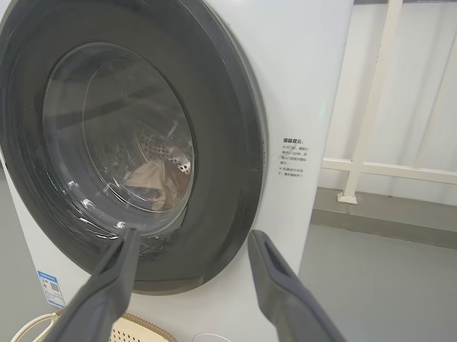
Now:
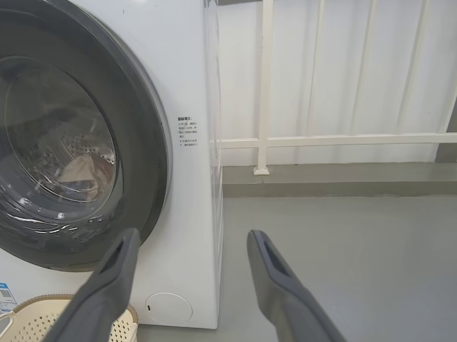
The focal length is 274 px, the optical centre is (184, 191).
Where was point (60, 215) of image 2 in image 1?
[119, 224]
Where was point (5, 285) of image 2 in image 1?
[55, 279]
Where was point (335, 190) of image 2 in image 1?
[438, 238]
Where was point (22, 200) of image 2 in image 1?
[85, 201]
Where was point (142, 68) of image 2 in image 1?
[250, 71]
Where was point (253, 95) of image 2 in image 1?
[354, 111]
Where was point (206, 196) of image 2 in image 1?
[299, 241]
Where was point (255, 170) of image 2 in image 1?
[340, 196]
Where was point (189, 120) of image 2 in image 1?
[299, 143]
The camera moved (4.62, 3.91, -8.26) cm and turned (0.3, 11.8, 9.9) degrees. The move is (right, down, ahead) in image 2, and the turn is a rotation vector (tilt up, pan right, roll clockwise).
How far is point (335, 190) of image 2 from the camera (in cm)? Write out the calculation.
Match in image 1: (438, 238)
Lens distortion: too large to triangulate
Estimated depth ≈ 120.4 cm
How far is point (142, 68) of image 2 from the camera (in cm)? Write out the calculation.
Match in image 1: (250, 71)
Lens distortion: small
Corrected for the turn = (250, 71) rotated by (-0.3, -11.8, -9.9) degrees = (172, 71)
Disparity in x = 172 - 142 = 30 px
Pixels from centre = 172 - 184 = -12 px
Depth = (focal length * move right - pixels from centre * move ahead) / disparity = (274 * 4.62 - (-12) * (-8.26)) / 30 = (1265.88 - 99.12) / 30 = 1166.76 / 30 = 38.9 cm
